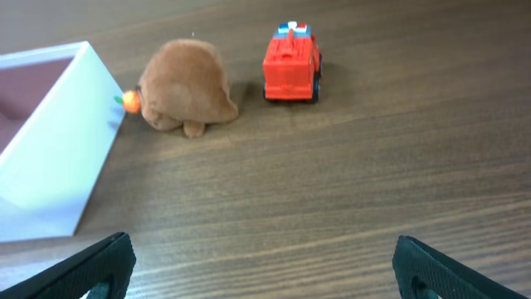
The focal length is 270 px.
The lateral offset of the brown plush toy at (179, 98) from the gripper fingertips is 0.086 meters to the left.
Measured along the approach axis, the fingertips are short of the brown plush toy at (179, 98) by 0.198 meters.
